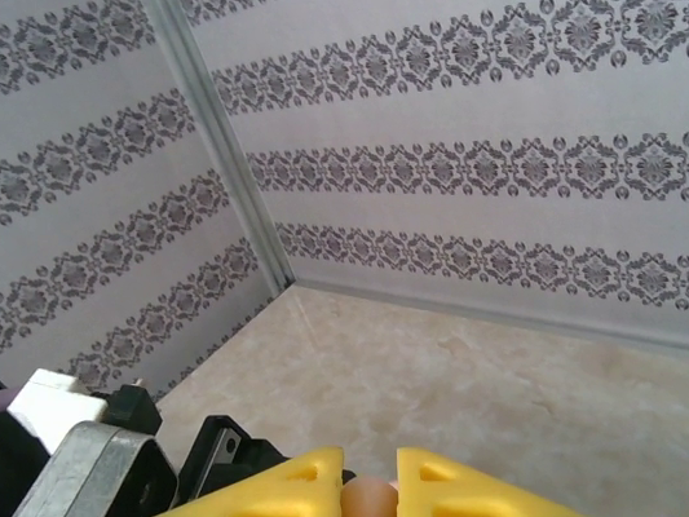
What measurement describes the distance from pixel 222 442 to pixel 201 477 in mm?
18

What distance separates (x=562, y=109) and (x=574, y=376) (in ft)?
0.947

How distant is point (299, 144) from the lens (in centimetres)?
77.8

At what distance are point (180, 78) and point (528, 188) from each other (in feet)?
1.809

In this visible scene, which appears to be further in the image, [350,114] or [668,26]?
[350,114]

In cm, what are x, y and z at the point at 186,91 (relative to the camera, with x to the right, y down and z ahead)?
(-24.5, -26.0, 81.5)

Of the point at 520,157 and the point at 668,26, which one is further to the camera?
the point at 520,157

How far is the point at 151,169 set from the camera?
0.792 m

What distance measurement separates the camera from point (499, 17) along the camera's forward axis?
50.1 centimetres

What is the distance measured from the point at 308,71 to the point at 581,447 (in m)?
0.558

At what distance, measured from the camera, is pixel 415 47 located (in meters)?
0.574

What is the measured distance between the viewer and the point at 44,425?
164mm

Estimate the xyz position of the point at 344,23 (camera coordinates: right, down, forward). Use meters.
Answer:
(0.001, -0.279, 0.617)

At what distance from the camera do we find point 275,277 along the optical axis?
978 millimetres

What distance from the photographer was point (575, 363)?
0.566 metres

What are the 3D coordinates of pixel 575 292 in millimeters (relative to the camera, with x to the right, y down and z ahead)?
(286, 42, 613)

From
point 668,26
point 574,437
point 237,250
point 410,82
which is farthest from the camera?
point 237,250

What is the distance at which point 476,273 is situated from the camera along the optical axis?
27.52 inches

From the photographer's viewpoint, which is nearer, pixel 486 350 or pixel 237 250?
pixel 486 350

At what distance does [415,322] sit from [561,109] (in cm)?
34.6

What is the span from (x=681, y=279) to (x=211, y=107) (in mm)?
702

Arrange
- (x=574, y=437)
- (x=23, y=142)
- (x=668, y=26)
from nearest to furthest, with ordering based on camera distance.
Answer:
(x=668, y=26) → (x=574, y=437) → (x=23, y=142)

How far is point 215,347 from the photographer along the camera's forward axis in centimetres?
90.7
